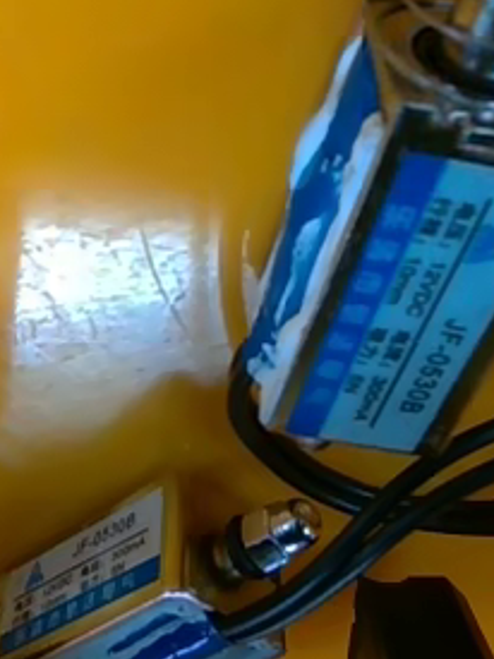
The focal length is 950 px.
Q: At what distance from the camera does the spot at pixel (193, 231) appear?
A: 7.6 cm
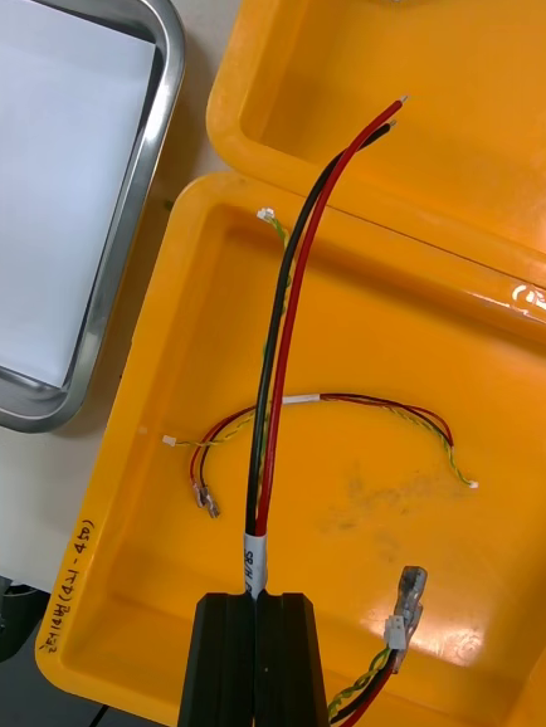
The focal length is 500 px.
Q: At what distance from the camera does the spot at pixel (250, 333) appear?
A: 30.9 cm
